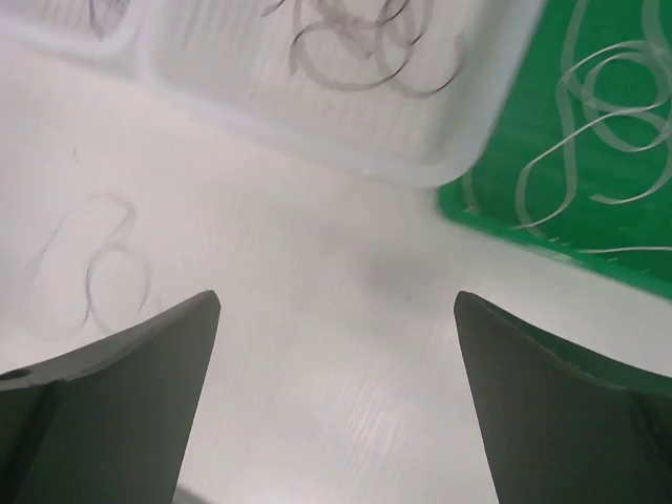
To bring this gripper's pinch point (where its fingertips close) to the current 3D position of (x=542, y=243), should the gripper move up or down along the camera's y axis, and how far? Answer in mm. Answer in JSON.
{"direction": "up", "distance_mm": 28}

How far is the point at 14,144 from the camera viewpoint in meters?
0.46

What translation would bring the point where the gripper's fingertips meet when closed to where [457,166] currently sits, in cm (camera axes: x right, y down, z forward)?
(7.9, -7.7, 11.5)

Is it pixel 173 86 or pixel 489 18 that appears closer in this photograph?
pixel 173 86

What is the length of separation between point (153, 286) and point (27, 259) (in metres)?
0.16

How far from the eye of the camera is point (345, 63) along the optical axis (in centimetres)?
38.0

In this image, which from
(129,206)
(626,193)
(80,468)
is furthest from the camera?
(129,206)

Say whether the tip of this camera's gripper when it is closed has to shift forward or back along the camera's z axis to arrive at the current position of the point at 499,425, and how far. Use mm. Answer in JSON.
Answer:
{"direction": "back", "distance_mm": 38}

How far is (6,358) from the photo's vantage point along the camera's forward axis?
0.45 meters

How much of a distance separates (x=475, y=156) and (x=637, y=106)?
7.23 inches

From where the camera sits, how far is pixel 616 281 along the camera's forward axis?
337 mm

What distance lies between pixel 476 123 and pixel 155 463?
254 millimetres

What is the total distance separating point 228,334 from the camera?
0.40 meters

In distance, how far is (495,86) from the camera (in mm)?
264

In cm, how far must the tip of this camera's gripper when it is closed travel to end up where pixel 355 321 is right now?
23.1

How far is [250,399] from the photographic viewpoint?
0.39 metres

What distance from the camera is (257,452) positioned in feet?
1.27

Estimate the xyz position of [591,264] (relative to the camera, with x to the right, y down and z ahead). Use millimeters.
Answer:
(203, 5, 325)

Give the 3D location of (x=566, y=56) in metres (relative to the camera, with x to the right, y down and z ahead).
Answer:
(0.196, -0.172, 0.346)

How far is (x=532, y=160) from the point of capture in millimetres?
348

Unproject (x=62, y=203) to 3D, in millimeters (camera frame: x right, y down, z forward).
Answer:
(-300, -59, 443)

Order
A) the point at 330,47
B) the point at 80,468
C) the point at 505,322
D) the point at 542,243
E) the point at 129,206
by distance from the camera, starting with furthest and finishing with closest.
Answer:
the point at 129,206 → the point at 330,47 → the point at 542,243 → the point at 505,322 → the point at 80,468

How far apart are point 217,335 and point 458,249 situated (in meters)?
0.24

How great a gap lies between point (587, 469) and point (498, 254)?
0.30 m

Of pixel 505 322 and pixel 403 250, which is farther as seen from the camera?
pixel 403 250

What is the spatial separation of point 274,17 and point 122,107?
18.8cm
